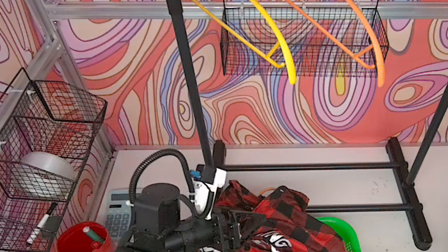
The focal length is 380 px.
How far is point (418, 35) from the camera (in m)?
0.99
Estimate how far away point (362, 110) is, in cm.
117.1
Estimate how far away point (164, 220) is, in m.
0.57
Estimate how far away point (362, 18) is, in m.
0.61
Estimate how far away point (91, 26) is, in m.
0.95
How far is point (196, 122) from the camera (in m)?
0.89
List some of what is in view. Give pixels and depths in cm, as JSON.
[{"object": "grey tape roll", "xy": [51, 175], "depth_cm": 71.4}]
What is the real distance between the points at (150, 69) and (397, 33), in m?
0.67
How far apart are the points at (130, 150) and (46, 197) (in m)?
0.51
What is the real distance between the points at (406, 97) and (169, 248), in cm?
85.4
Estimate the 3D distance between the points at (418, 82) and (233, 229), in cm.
76.3
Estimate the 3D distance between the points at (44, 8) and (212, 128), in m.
0.53
